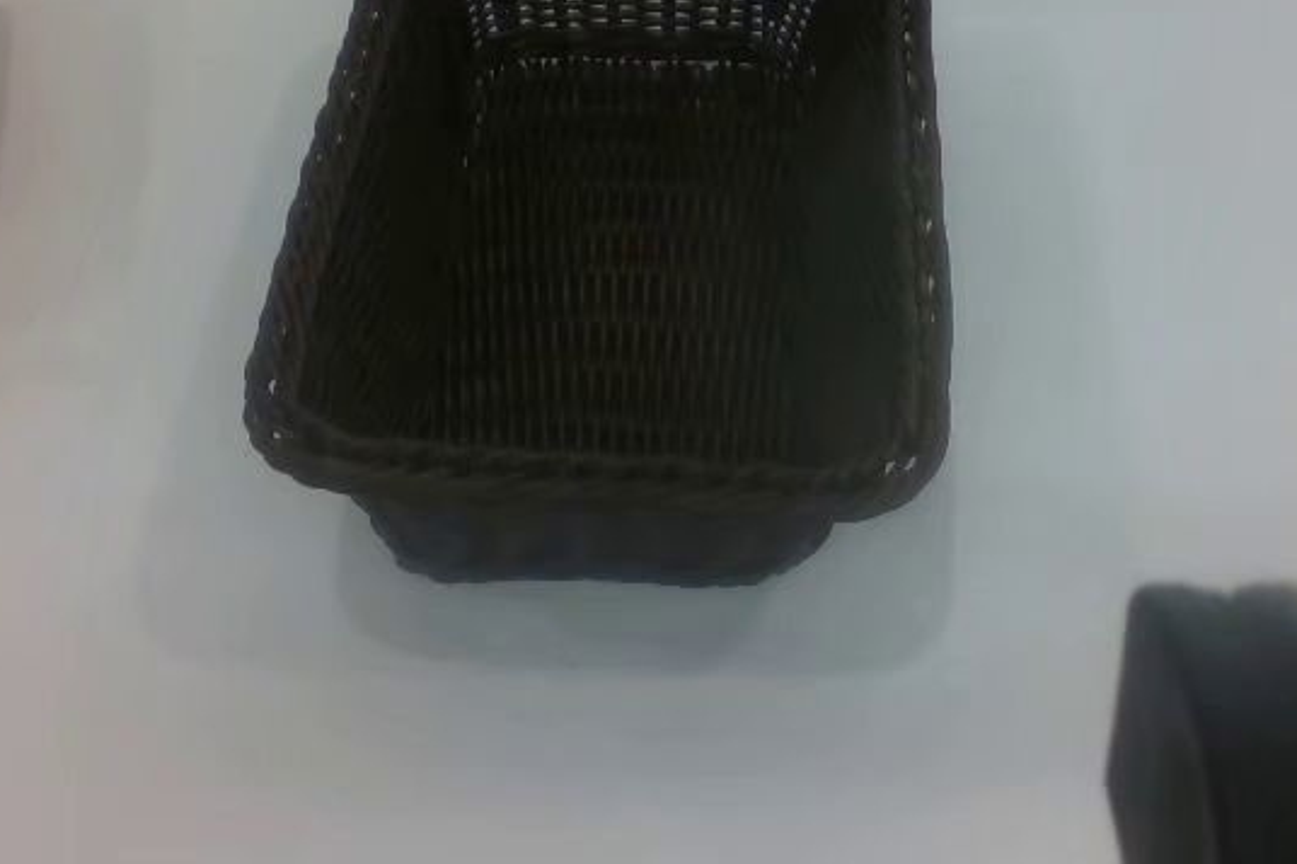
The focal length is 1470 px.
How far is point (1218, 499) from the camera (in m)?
0.498
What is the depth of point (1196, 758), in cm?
10.4
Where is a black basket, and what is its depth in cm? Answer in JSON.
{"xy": [615, 199], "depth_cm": 57.4}
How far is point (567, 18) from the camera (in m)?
0.621
